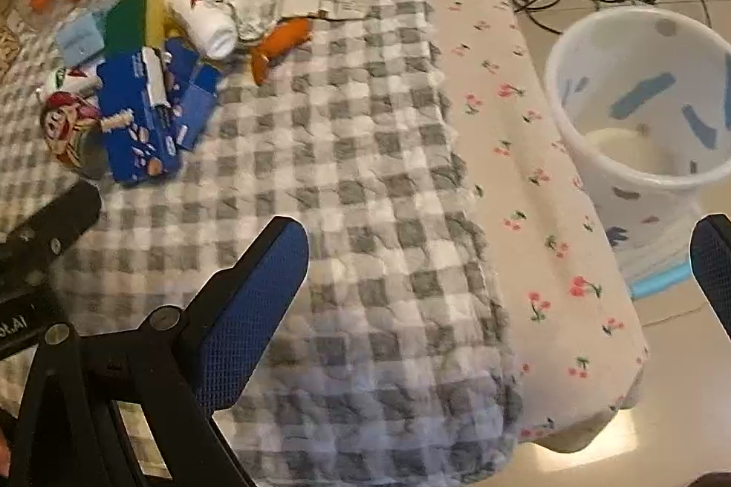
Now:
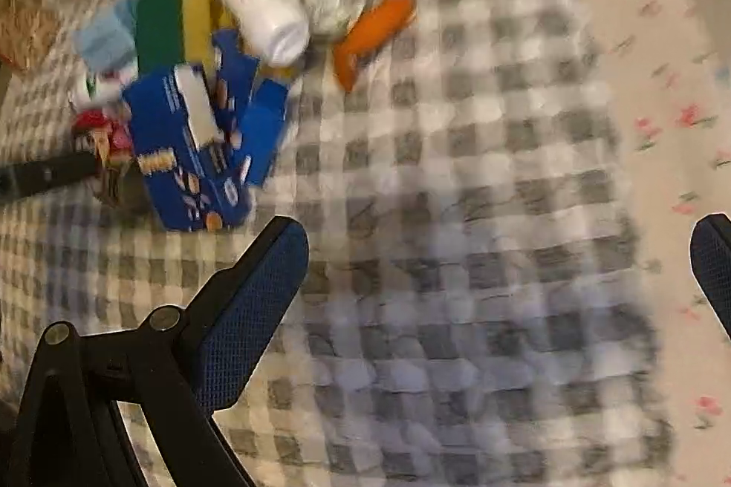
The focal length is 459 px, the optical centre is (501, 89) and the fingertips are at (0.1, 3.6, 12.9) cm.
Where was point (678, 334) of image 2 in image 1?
[501, 238]
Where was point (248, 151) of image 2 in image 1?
[185, 121]
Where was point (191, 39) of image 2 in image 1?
[151, 37]
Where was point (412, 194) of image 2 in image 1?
[301, 145]
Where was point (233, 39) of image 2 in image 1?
[180, 43]
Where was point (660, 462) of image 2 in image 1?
[497, 341]
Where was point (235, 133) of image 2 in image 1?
[177, 107]
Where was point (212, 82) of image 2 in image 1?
[164, 68]
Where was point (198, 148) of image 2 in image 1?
[152, 106]
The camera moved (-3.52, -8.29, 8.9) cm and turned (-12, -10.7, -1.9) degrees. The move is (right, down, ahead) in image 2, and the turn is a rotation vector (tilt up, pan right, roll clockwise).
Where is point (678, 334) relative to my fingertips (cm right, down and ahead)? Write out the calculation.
In image 1: (501, 238)
Lens distortion: too large to triangulate
Estimated depth ≈ 18.3 cm
Right of the camera ≈ 8.4 cm
Down from the camera ≈ 11.6 cm
From the fingertips = (right, down, depth) - fingertips = (8.4, 11.6, 18.3) - (0.1, 3.6, 12.9) = (8.3, 8.0, 5.4) cm
Between the fingers? no
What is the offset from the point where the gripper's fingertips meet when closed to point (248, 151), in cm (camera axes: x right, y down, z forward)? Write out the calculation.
In image 1: (185, 121)
Lens distortion: significant, but it mostly cancels in the depth
Corrected for the turn = (185, 121) rotated by (12, 10.7, 1.9) degrees = (297, 18)
Shift in y = 18 - 151 = -133 px
Pixels from centre = 18 - 89 = -71 px
Depth = (focal length * move down - pixels from centre * move ahead) / shift = (459 * (-8.29) - (-71) * 8.9) / (-133) = (-3805.11 - (-631.9)) / (-133) = -3173.21 / (-133) = 23.9 cm
Right of the camera ≈ -14.9 cm
Down from the camera ≈ 3.6 cm
From the fingertips = (right, down, depth) - fingertips = (-14.9, 3.6, 23.9) - (0.1, 3.6, 12.9) = (-15.0, 0.0, 11.0) cm
Between the fingers? no
